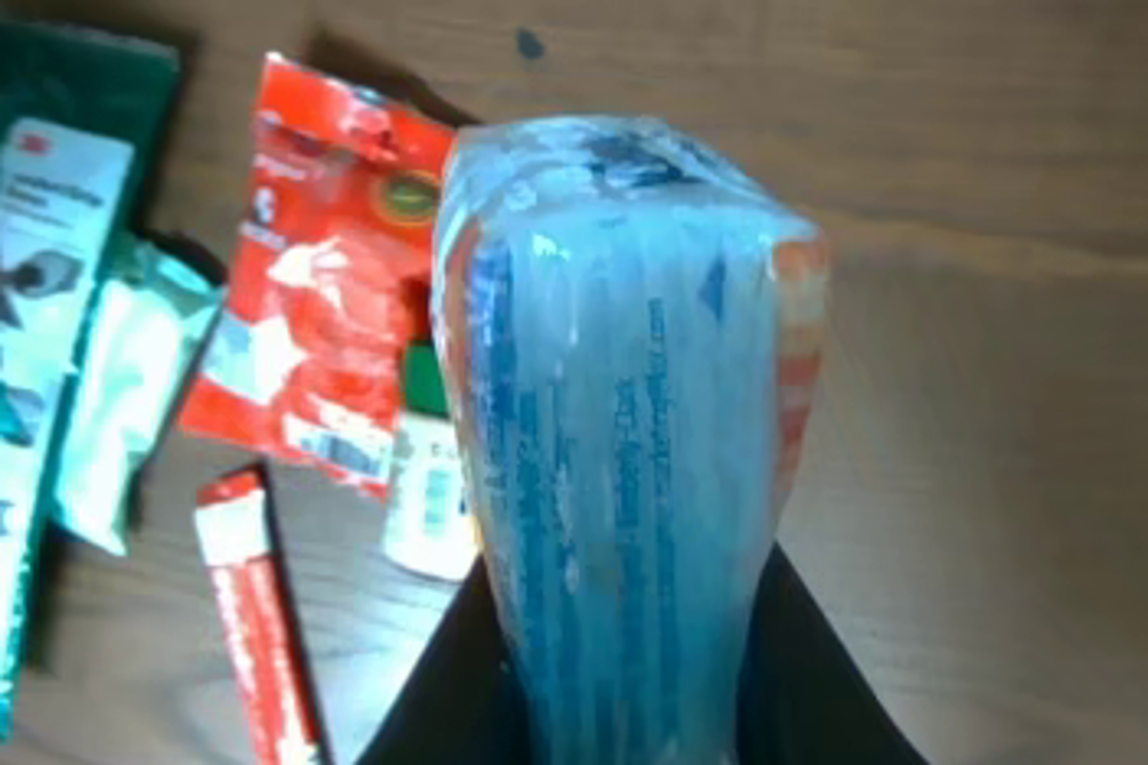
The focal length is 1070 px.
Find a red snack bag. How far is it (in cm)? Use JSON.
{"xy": [292, 393], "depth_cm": 42.3}
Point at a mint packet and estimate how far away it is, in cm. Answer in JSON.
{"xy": [37, 96], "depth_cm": 45.8}
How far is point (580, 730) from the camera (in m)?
0.062
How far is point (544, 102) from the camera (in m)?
0.448
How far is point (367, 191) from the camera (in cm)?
42.1
